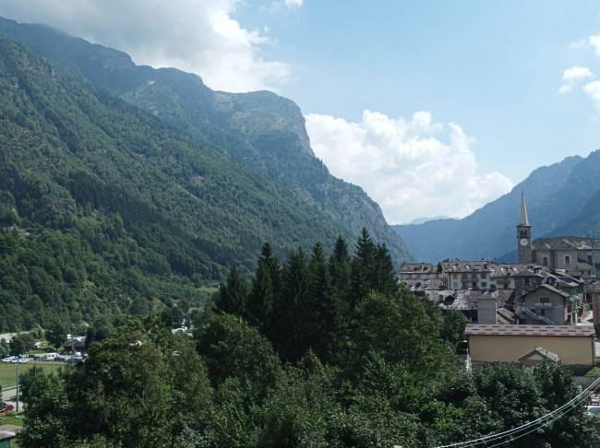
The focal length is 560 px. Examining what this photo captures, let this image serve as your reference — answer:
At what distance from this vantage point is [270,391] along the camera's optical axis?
29.4 m

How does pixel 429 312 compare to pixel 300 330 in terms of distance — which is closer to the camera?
pixel 300 330

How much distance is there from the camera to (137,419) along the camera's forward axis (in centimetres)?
2717

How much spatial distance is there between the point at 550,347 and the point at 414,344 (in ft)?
79.7

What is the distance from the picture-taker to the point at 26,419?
2895 centimetres

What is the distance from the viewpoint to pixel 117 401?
27.6 meters

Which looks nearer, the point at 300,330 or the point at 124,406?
the point at 124,406

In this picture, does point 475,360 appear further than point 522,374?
Yes

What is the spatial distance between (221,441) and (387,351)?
1575 cm

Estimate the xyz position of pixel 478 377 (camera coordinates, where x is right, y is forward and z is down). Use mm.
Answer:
(9253, 28766, 7962)

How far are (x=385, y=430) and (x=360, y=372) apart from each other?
12449mm

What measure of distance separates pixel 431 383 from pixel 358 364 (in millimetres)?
5810

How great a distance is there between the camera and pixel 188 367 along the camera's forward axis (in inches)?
1315

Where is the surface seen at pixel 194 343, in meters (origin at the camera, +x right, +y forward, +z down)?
(-7.39, 38.81, 8.36)

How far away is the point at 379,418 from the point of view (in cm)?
2227

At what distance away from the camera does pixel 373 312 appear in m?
39.4

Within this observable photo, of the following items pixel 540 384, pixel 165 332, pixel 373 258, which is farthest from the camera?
pixel 373 258

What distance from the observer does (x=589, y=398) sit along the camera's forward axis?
26609 millimetres

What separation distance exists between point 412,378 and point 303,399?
25.2 feet

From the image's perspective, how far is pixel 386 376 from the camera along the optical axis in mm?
29844

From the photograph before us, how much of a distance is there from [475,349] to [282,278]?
68.6ft

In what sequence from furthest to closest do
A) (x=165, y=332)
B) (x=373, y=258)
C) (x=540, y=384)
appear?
(x=373, y=258) → (x=165, y=332) → (x=540, y=384)

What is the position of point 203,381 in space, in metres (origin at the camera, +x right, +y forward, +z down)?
(-5.59, 32.16, 9.11)
